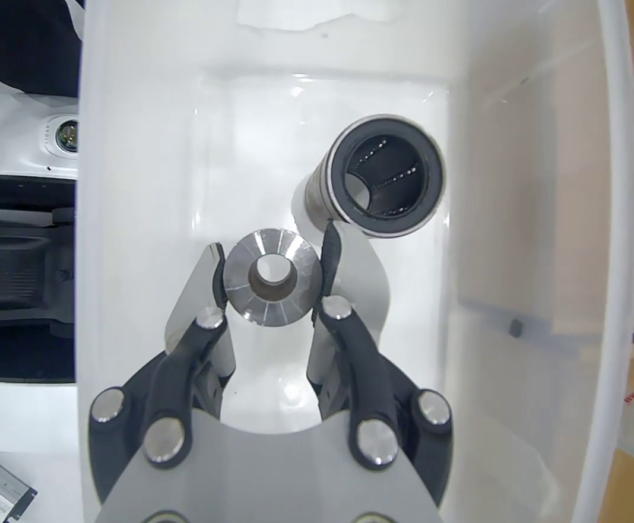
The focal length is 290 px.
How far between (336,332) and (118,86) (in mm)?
116

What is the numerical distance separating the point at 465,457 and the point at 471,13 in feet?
0.814

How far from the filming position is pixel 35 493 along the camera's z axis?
1.940 feet

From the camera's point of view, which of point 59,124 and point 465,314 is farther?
point 59,124

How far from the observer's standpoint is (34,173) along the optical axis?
0.340 metres

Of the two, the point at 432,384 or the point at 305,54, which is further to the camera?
the point at 432,384

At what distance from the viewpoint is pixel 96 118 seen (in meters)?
0.079

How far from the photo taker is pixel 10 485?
1.869 feet

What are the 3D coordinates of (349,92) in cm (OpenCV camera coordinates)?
(2.1, -11.1, 18.0)

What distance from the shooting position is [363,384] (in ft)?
0.234

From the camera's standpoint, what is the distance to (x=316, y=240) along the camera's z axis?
0.184 meters

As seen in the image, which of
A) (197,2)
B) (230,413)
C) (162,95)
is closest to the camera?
(197,2)

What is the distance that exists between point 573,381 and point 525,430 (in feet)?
0.129

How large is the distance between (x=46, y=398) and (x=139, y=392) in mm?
498

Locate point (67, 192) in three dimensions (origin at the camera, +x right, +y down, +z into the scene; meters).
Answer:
(-0.392, -0.108, 0.389)

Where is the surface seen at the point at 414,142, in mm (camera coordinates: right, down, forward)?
(40, -50, 118)

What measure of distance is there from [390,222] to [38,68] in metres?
0.494

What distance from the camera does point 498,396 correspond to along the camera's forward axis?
162 mm

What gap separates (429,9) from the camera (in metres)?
0.128

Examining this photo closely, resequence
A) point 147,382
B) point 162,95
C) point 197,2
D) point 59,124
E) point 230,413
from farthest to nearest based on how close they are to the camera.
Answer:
1. point 59,124
2. point 230,413
3. point 162,95
4. point 197,2
5. point 147,382

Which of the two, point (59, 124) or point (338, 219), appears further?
point (59, 124)

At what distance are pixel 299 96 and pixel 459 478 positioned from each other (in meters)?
0.268

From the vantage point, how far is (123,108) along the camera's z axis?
3.85 inches
